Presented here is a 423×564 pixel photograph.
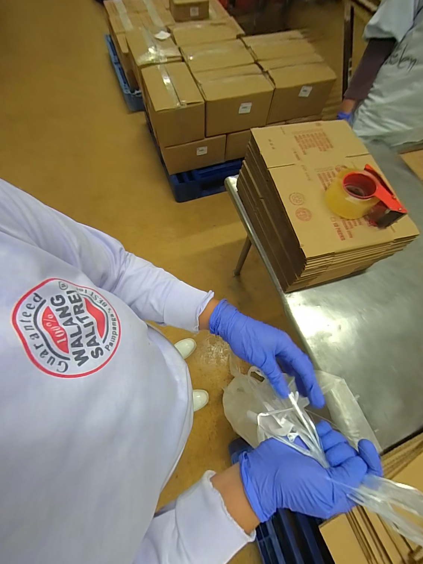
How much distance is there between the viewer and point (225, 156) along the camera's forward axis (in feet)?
5.031

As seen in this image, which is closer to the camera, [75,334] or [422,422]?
[75,334]

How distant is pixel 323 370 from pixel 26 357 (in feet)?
2.100

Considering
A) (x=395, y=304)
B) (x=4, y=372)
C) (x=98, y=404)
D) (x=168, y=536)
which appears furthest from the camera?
(x=395, y=304)

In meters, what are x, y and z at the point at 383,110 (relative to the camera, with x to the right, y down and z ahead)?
(0.665, -0.663, 0.880)

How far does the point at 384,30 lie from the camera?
0.754 metres

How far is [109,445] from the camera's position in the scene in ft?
0.567

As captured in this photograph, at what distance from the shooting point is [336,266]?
584mm

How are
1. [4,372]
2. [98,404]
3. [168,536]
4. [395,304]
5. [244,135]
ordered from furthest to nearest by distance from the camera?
1. [244,135]
2. [395,304]
3. [168,536]
4. [98,404]
5. [4,372]

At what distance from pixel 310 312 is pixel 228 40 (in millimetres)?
1825

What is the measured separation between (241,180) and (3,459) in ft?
2.661

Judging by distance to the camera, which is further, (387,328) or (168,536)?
(387,328)

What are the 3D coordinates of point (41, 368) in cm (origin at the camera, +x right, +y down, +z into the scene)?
(-11.3, 5.8, 15.1)

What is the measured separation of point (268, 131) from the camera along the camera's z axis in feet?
2.172

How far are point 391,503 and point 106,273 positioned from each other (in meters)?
0.385

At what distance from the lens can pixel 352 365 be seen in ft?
1.996

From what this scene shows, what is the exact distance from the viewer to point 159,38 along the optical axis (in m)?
1.478

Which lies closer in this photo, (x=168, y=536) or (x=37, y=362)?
(x=37, y=362)

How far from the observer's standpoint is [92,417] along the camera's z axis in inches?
6.61

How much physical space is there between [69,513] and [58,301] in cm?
13.7

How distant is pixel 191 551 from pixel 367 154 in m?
0.884

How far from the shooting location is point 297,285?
649mm

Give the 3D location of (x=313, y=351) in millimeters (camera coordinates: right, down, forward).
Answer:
(280, 189, 622)
